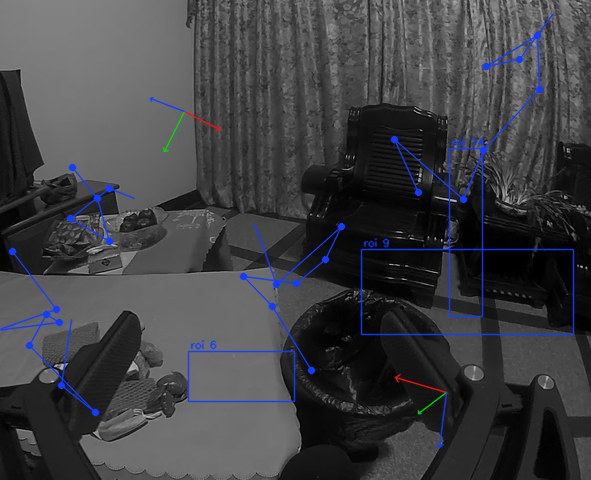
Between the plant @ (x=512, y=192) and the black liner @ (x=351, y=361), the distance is 1.43 m.
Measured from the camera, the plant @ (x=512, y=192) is 1.37 m away.
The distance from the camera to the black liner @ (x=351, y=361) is 0.69 m.
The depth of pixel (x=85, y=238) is 0.91 m.
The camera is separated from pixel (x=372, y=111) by 1.88 m.
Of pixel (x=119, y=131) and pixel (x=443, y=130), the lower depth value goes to pixel (x=443, y=130).
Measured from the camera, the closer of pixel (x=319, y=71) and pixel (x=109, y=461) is pixel (x=109, y=461).
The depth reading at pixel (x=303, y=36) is 1.97 m.
